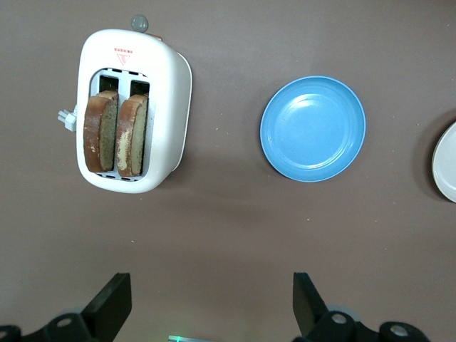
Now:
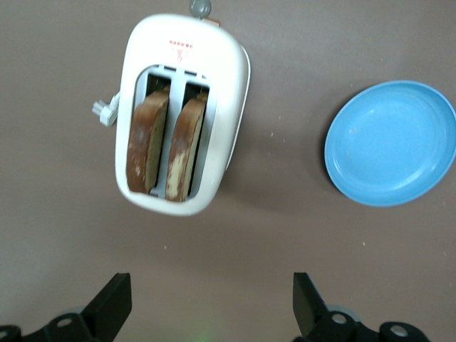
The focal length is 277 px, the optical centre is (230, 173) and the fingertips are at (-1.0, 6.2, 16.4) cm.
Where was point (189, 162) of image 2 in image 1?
[134, 140]
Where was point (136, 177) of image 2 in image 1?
[91, 153]
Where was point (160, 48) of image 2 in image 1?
[107, 54]
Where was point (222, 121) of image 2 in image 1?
[163, 110]
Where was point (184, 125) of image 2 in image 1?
[127, 109]
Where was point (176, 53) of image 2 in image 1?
[120, 58]
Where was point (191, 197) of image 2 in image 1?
[143, 175]
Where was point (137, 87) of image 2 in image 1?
[91, 87]
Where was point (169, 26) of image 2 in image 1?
[113, 37]
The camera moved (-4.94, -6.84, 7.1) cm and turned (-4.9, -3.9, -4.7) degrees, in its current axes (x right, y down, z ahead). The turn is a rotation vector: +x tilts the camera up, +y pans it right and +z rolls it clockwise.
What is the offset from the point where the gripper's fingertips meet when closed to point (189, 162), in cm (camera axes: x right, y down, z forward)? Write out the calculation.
Same point in image 1: (134, 140)
Lens distortion: small
Corrected for the turn = (134, 140) rotated by (4.9, 3.9, 4.7) degrees = (157, 110)
Parallax in y = 110 - 162 = -52 px
Pixels from centre = 110 - 173 = -63 px
Depth = (focal length · move down - pixels from centre · move ahead) / parallax = (277 · (-6.84) - (-63) · 7.1) / (-52) = (-1894.68 - (-447.3)) / (-52) = -1447.38 / (-52) = 27.8 cm
Right of the camera = (x - centre x) · depth / focal length = (189 - 230) · 27.8 / 277 = -4.1 cm
Down from the camera = (y - centre y) · depth / focal length = (162 - 173) · 27.8 / 277 = -1.1 cm
Offset = (right, down, depth) - fingertips = (-4.1, -1.1, 27.8) - (-1.0, 6.2, 16.4) = (-3.1, -7.3, 11.4) cm
Between the fingers? no
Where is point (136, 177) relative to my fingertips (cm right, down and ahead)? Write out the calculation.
Same point in image 1: (91, 153)
Lens distortion: small
Corrected for the turn = (91, 153) rotated by (4.9, 3.9, 4.7) degrees = (115, 120)
Parallax in y = 120 - 177 = -57 px
Pixels from centre = 120 - 173 = -53 px
Depth = (focal length · move down - pixels from centre · move ahead) / parallax = (277 · (-6.84) - (-53) · 7.1) / (-57) = (-1894.68 - (-376.3)) / (-57) = -1518.38 / (-57) = 26.6 cm
Right of the camera = (x - centre x) · depth / focal length = (136 - 230) · 26.6 / 277 = -9.0 cm
Down from the camera = (y - centre y) · depth / focal length = (177 - 173) · 26.6 / 277 = 0.4 cm
Offset = (right, down, depth) - fingertips = (-9.0, 0.4, 26.6) - (-1.0, 6.2, 16.4) = (-8.0, -5.8, 10.2) cm
Between the fingers? no
